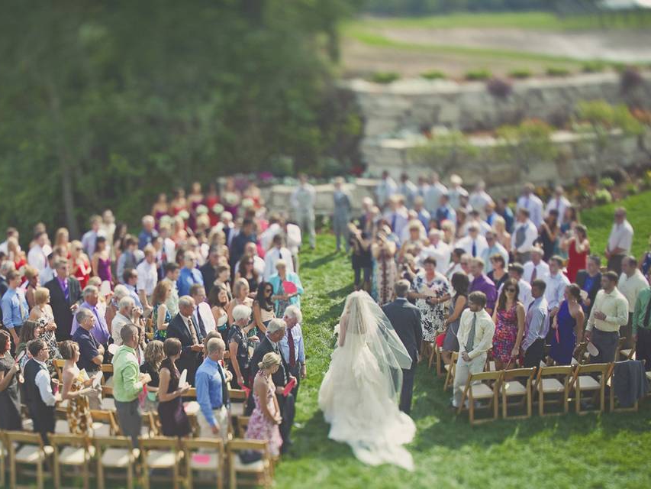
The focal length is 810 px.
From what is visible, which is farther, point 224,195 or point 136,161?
point 136,161

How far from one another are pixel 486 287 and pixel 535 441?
102 inches

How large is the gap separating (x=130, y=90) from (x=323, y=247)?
30.0ft

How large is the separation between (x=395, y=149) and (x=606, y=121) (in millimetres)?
6055

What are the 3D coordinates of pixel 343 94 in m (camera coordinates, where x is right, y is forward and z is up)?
(0.54, 24.14, 4.45)

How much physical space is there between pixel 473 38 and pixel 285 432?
28125 millimetres

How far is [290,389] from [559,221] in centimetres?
915

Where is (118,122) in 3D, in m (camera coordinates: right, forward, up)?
(-5.67, 22.28, 3.34)

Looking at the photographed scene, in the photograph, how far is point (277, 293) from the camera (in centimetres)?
1168

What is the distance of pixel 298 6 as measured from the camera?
25309 mm

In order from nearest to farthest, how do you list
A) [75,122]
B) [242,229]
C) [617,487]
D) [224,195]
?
1. [617,487]
2. [242,229]
3. [224,195]
4. [75,122]

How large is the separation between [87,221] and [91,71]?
4.84 meters

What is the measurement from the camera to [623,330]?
40.4 feet

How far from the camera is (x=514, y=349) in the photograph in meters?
10.4

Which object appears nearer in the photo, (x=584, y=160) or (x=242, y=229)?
(x=242, y=229)

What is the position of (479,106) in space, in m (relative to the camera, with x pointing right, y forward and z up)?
(4.51, 23.80, 4.03)

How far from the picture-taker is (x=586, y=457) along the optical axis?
9328 millimetres

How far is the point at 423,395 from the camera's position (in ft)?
35.1

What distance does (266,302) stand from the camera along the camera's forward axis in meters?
10.7

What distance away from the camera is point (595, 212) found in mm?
19315

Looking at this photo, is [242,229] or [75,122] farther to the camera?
[75,122]

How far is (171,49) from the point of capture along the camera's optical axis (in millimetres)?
24617

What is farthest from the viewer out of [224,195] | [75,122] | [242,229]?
[75,122]
